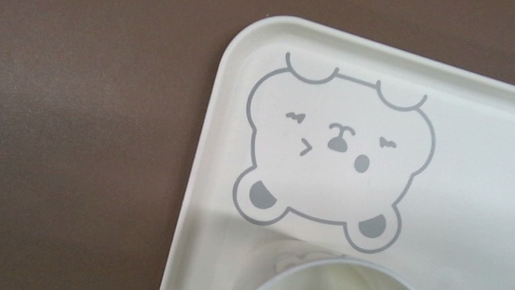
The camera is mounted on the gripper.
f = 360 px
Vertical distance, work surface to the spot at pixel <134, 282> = 0.0cm
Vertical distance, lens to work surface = 19.4cm
